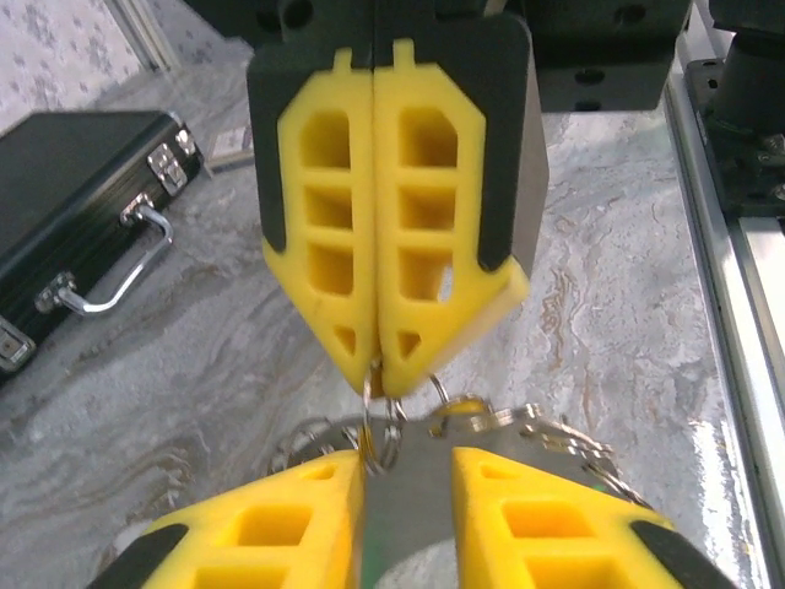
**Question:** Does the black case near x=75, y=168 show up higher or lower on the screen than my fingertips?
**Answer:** higher

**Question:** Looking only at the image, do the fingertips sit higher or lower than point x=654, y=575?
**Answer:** higher

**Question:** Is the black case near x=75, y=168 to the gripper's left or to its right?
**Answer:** left

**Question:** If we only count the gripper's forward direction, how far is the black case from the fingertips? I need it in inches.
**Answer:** 13.2 inches

